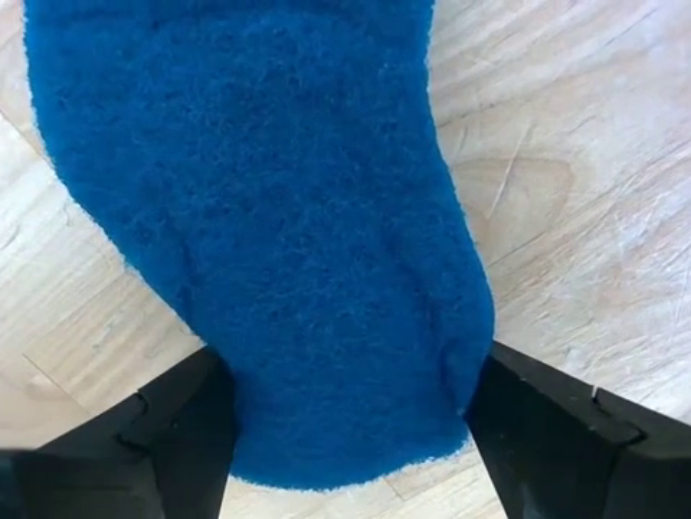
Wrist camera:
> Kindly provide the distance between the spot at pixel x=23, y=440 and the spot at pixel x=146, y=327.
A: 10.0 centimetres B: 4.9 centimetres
B: 4.9 centimetres
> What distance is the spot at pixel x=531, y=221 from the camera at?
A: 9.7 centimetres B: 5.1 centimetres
A: 9.7 centimetres
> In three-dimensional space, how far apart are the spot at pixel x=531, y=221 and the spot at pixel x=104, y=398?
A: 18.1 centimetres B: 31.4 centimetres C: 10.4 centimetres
C: 10.4 centimetres
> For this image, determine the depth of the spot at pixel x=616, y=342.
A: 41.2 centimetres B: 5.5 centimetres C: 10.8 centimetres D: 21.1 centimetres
C: 10.8 centimetres
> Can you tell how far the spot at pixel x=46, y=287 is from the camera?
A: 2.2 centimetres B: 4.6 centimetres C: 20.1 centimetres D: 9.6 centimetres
D: 9.6 centimetres
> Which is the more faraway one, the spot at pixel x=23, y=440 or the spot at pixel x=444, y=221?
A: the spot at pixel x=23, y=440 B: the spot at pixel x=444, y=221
A: the spot at pixel x=23, y=440
